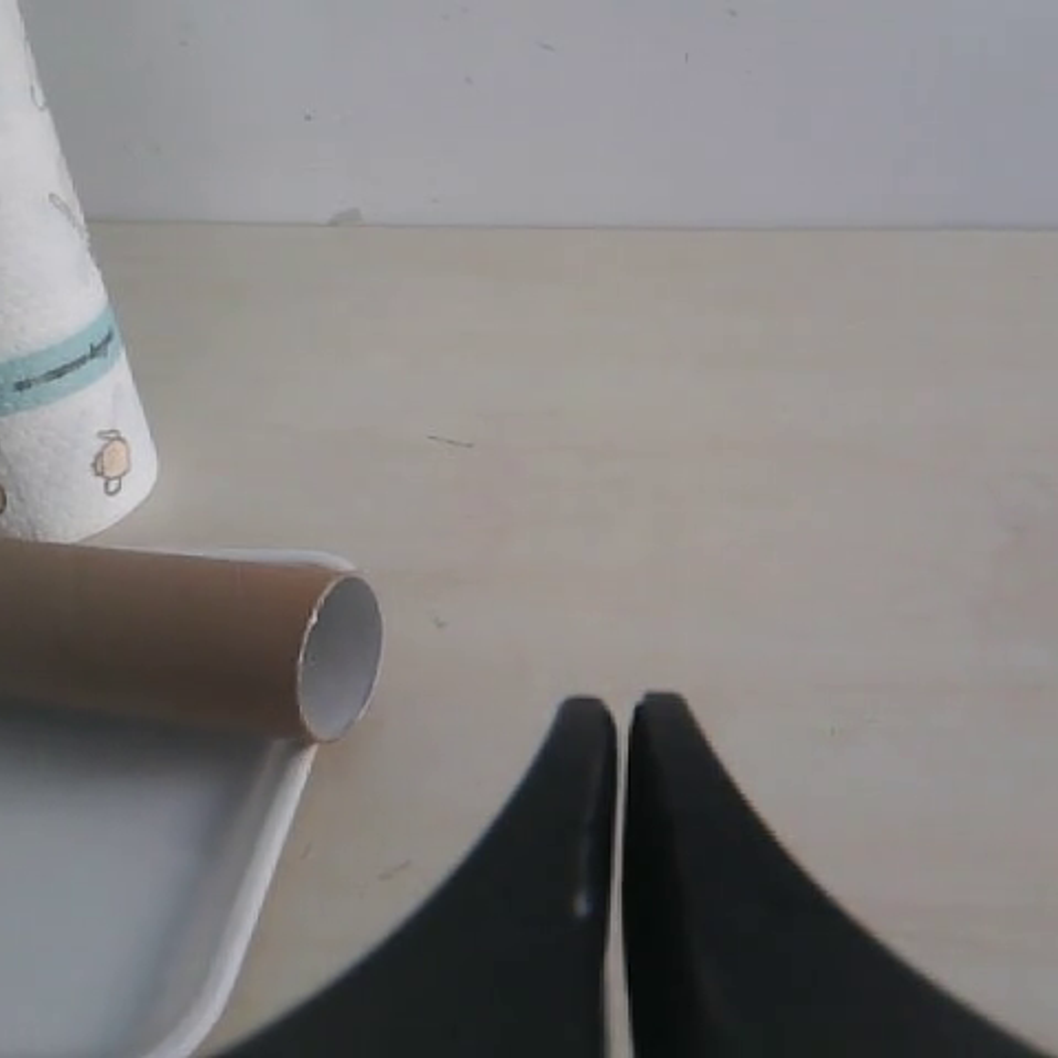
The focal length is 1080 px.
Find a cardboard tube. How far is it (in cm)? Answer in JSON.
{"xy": [265, 649], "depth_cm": 29.5}
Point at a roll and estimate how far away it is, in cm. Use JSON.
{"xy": [40, 435], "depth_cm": 39.7}
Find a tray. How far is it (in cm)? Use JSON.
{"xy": [102, 849], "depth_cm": 31.0}
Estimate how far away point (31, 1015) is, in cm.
27.2
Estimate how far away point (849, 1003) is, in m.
0.064
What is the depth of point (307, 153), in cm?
64.6
